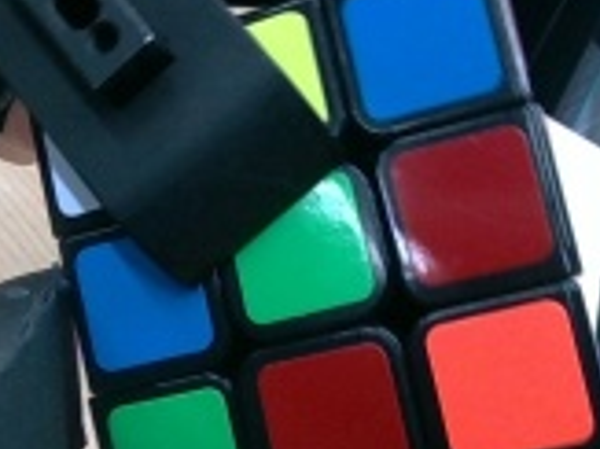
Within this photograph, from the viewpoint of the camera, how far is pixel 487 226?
8.6 centimetres

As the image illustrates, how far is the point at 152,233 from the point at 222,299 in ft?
0.037

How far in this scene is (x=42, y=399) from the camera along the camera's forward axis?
80 millimetres

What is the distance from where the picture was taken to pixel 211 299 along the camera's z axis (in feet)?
0.287

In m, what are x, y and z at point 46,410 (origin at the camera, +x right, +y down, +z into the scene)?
(-0.026, 0.019, 0.080)

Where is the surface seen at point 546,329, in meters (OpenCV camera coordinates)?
(0.026, 0.011, 0.086)

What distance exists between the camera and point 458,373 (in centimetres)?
8.6

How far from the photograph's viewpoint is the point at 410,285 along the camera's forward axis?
8.7cm

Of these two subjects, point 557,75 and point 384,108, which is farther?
point 557,75

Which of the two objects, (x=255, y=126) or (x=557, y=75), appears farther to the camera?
(x=557, y=75)

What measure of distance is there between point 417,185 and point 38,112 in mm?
41

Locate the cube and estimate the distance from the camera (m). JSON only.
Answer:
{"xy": [414, 288], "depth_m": 0.087}

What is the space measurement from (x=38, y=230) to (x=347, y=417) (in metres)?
0.231

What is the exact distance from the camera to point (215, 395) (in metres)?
0.088

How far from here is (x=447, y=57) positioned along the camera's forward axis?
0.283 feet

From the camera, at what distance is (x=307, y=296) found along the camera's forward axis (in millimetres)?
87
